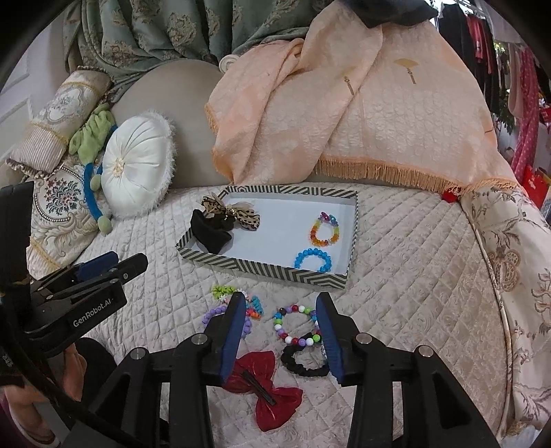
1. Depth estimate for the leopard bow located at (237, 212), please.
44.9 cm, roughly.
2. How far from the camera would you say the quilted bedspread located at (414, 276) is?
29.2 cm, roughly.
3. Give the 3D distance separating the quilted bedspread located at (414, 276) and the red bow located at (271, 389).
Somewhere around 27.0 cm.
